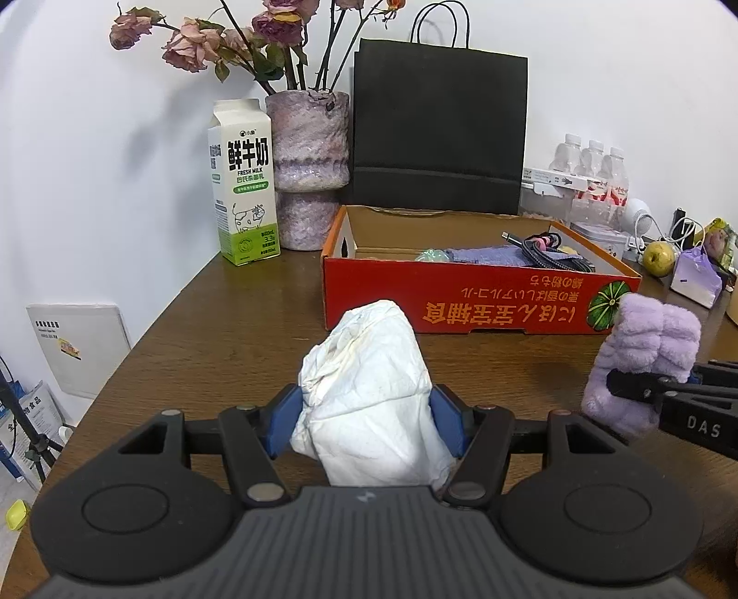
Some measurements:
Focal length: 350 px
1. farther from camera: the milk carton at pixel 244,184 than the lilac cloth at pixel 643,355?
yes
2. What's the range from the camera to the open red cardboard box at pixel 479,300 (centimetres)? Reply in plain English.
From the viewpoint of this photo, the open red cardboard box at pixel 479,300 is 28.7 cm away.
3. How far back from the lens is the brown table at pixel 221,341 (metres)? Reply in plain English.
From the viewpoint of this photo, the brown table at pixel 221,341 is 0.291 m away.
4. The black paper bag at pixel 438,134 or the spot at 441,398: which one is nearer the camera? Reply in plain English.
Of the black paper bag at pixel 438,134 and the spot at 441,398, the camera is closer to the spot at 441,398.
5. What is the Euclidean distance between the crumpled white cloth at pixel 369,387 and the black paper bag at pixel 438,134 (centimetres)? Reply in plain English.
The segment joining the crumpled white cloth at pixel 369,387 and the black paper bag at pixel 438,134 has a length of 41.6 cm.
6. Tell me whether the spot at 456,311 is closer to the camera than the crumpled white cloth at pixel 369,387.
no
